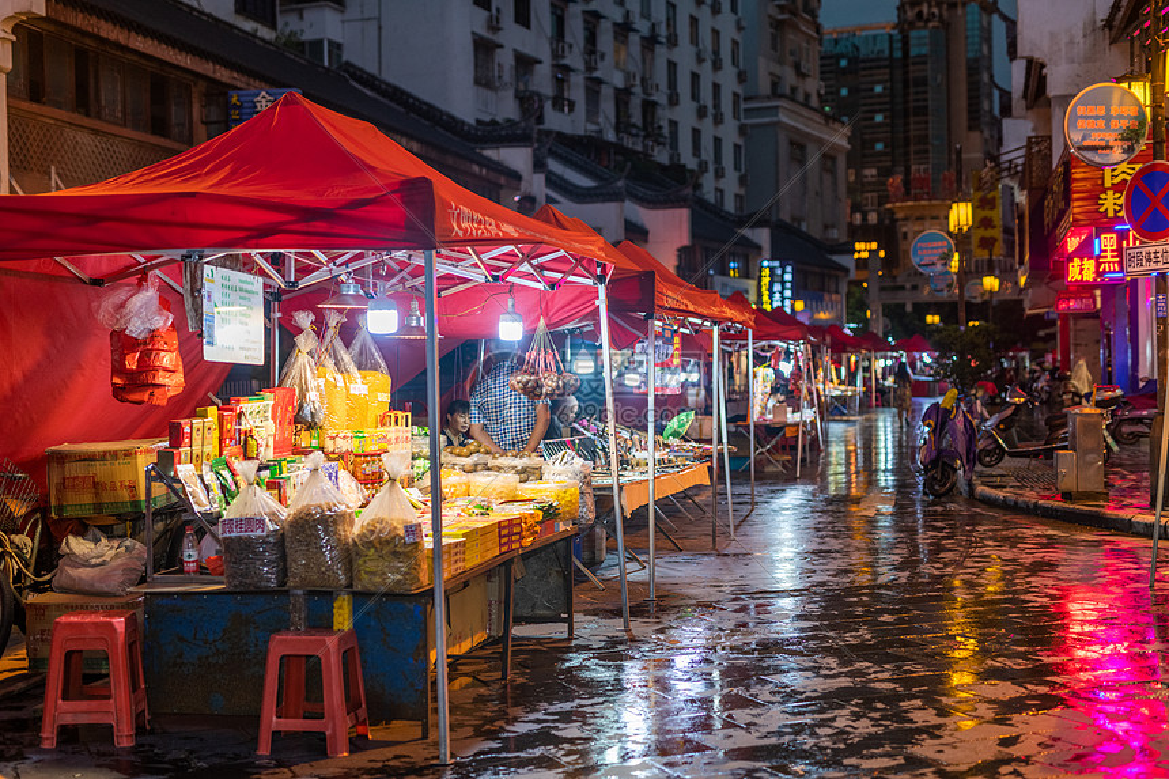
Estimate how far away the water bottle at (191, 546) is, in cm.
657.8
